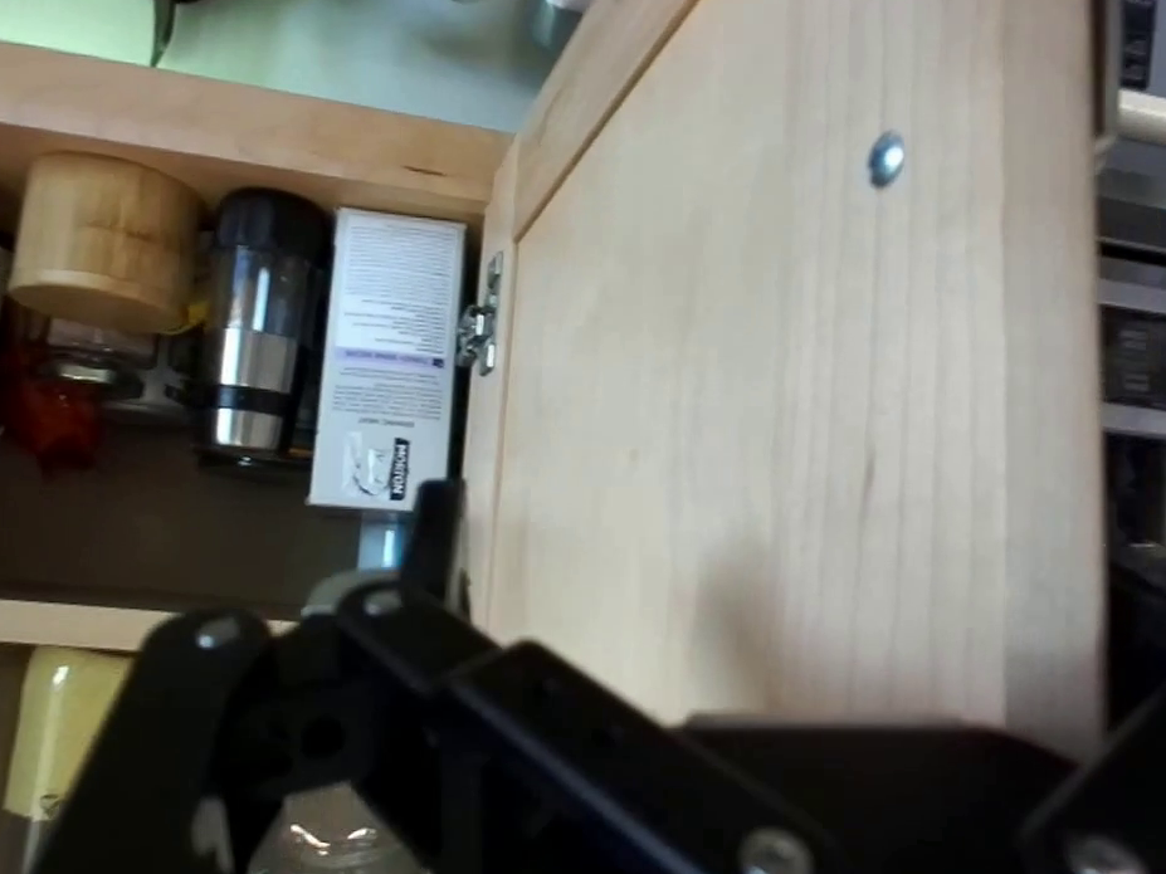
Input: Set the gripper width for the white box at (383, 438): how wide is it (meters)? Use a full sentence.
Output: The width of the white box at (383, 438) is 0.069 meters.
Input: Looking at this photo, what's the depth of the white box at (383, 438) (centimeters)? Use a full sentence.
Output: From where the picture was taken, the white box at (383, 438) is about 48.9 centimeters away.
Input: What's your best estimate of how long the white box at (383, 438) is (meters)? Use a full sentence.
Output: Along its longest axis, the white box at (383, 438) measures 0.162 meters.
